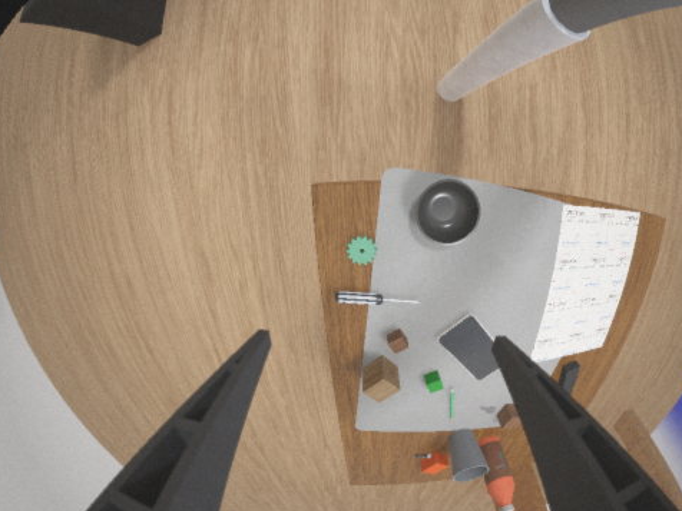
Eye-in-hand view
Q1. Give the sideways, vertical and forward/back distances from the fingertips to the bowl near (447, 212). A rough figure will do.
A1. 9cm to the right, 1cm up, 24cm forward

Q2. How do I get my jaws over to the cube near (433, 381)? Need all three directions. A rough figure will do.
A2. 10cm to the right, 26cm down, 23cm forward

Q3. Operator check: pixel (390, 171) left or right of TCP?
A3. right

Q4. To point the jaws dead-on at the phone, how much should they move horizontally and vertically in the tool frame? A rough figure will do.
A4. 16cm to the right, 20cm down

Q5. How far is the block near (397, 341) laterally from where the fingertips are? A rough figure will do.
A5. 4cm to the right

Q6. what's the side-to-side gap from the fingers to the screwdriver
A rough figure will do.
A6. 1cm to the left

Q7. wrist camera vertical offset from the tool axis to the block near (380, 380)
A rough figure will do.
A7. 22cm down

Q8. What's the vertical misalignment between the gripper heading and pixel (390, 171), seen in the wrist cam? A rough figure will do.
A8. 6cm up

